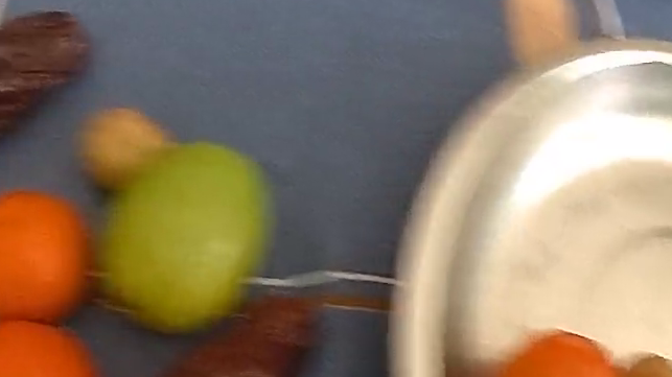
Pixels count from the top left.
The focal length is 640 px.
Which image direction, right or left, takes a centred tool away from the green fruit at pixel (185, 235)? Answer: right
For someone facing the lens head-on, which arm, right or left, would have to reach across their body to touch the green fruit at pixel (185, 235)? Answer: left
